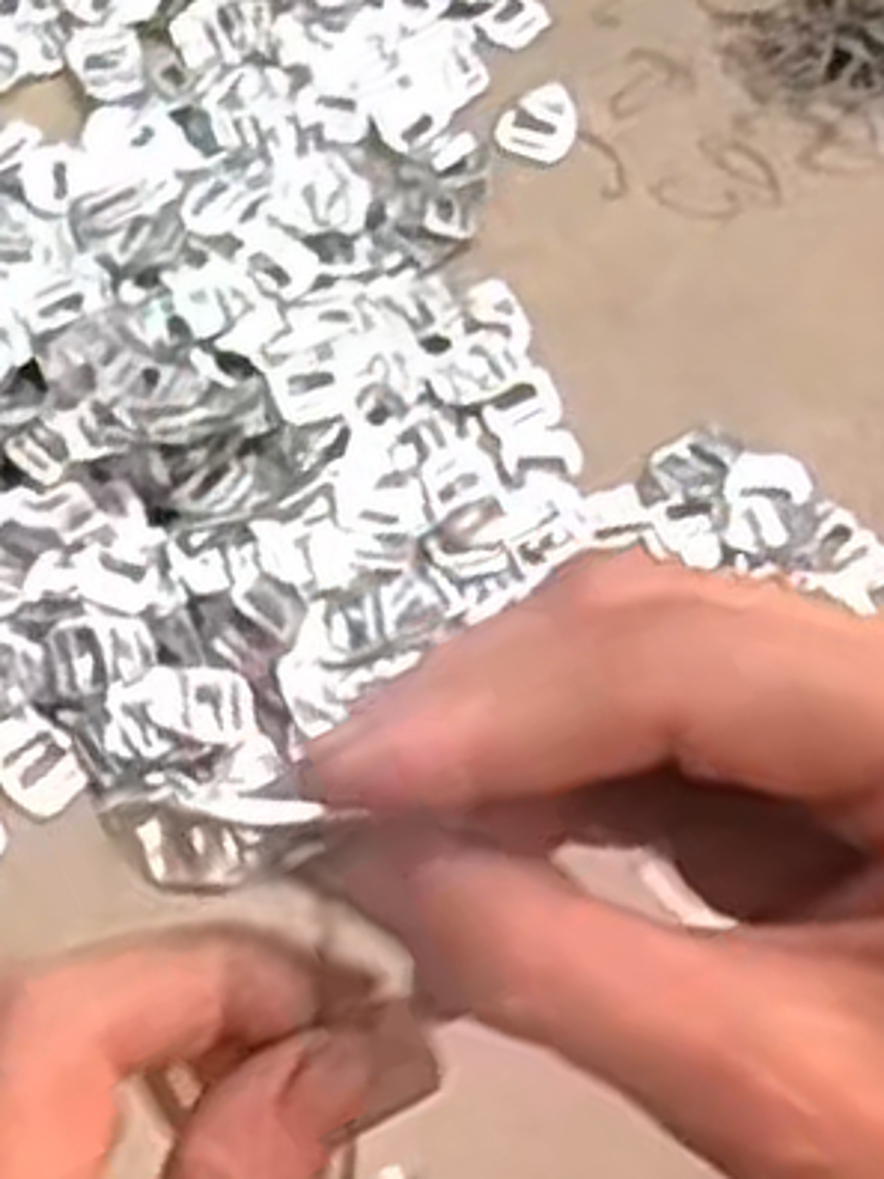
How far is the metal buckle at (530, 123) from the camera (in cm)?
89.3
